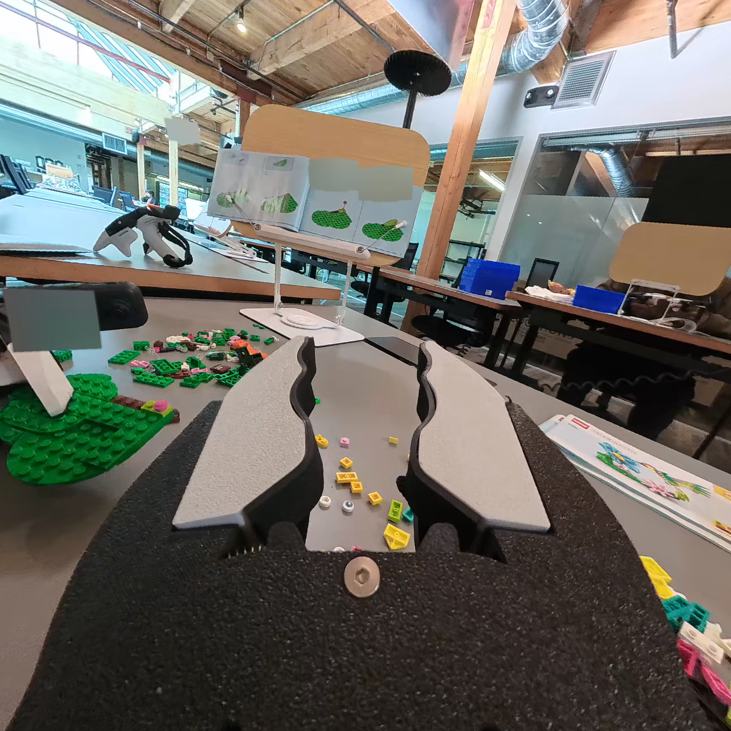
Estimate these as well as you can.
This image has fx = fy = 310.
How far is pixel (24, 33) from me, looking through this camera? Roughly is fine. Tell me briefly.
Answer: Approximately 417 centimeters.
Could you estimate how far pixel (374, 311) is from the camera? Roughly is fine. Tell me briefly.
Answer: About 240 centimeters from the camera.
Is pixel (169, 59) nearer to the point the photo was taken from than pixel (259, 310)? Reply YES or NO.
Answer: NO
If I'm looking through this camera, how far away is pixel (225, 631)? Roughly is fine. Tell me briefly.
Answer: 4 centimeters from the camera.
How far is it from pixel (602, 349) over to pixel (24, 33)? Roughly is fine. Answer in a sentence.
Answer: That's roughly 778 centimeters.
